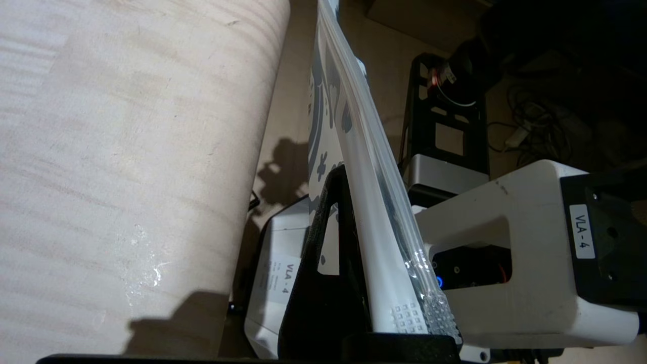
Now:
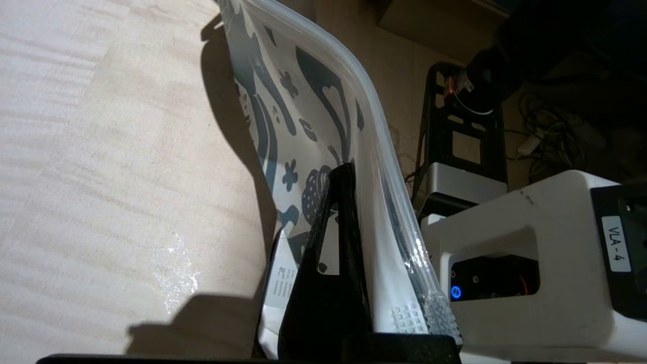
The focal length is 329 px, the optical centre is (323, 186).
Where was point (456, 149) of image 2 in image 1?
[439, 141]
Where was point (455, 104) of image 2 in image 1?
[438, 96]
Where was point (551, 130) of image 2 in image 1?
[538, 122]
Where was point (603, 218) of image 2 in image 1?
[571, 207]
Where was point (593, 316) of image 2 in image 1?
[559, 302]
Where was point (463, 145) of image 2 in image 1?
[446, 137]
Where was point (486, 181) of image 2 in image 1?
[468, 173]
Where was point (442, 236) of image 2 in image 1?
[423, 228]
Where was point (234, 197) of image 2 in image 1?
[200, 188]
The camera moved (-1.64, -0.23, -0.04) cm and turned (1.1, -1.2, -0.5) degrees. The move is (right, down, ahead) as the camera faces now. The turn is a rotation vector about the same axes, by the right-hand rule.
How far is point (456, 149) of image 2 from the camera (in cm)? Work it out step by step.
Match in image 1: (439, 141)
Lens distortion: small
Corrected for the turn = (439, 141) rotated by (-1.1, 1.2, 0.5) degrees = (447, 148)
Parallax in x = 447 − 456 = -9 px, too small to triangulate
Estimated depth ≈ 54.6 cm
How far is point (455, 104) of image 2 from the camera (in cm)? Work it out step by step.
Match in image 1: (438, 96)
Lens distortion: small
Corrected for the turn = (438, 96) rotated by (-1.1, 1.2, 0.5) degrees = (446, 103)
Parallax in x = 446 − 455 = -9 px, too small to triangulate
Estimated depth ≈ 56.3 cm
